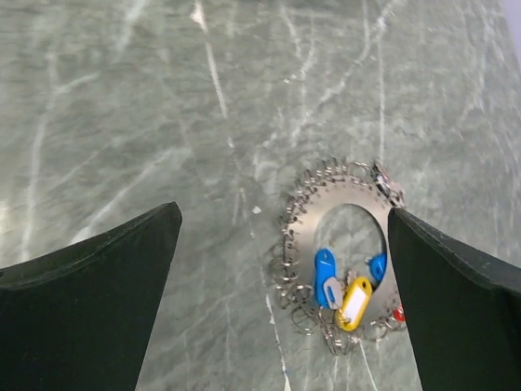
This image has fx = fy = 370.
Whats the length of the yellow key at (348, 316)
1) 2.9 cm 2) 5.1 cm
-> 2)
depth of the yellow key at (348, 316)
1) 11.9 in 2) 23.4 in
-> 1)
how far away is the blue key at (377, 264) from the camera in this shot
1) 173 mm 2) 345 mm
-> 2)
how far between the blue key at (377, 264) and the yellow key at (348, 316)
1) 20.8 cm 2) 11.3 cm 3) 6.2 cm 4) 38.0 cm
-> 3)
